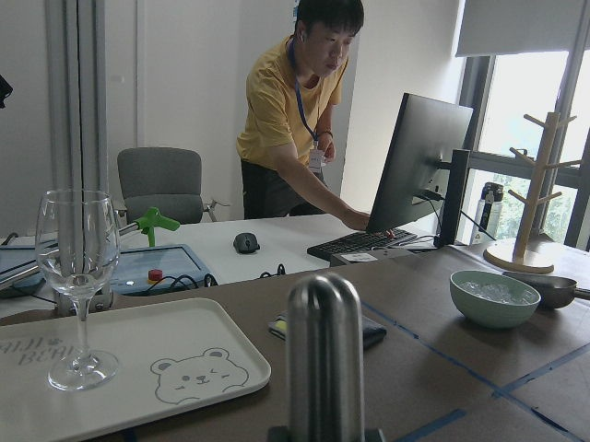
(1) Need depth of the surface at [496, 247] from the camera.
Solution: About 106.8 centimetres
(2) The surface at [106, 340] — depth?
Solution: About 53.4 centimetres
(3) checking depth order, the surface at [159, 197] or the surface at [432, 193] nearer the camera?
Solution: The surface at [432, 193]
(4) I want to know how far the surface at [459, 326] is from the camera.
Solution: About 66.3 centimetres
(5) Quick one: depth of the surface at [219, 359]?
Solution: About 51.5 centimetres
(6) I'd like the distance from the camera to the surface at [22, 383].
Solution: About 44.2 centimetres
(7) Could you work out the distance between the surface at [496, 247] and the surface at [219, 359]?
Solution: About 81.6 centimetres
